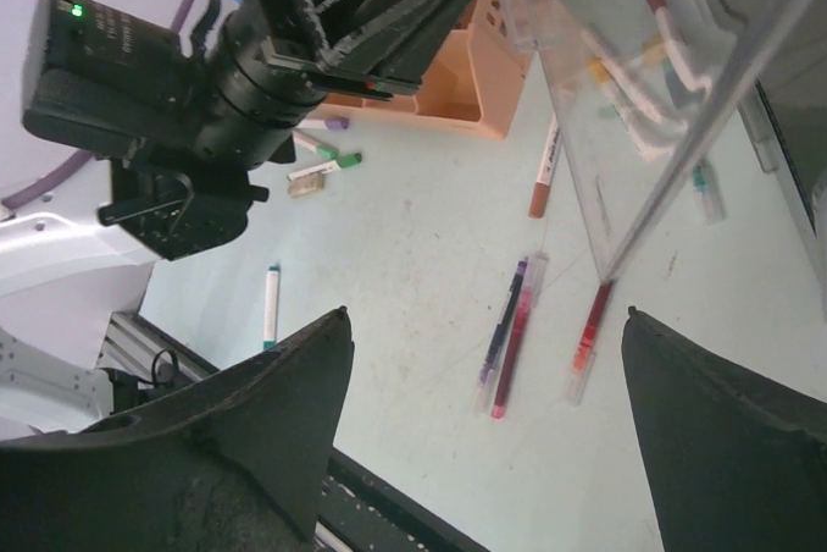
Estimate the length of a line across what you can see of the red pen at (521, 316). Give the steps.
Actual span ≈ 14.7 cm
Opposite edges: (494, 418), (539, 253)
Span in pixels = √((539 - 494)² + (418 - 253)²) = 171 px
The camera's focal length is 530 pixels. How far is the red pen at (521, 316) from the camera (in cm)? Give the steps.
Distance = focal length × actual span / span in pixels = 530 × 14.7 / 171 = 45.6 cm
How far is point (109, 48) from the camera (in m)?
0.240
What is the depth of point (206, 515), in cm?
7.2
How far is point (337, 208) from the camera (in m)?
0.619
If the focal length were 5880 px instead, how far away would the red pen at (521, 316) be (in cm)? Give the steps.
Distance = focal length × actual span / span in pixels = 5880 × 14.7 / 171 = 505.5 cm
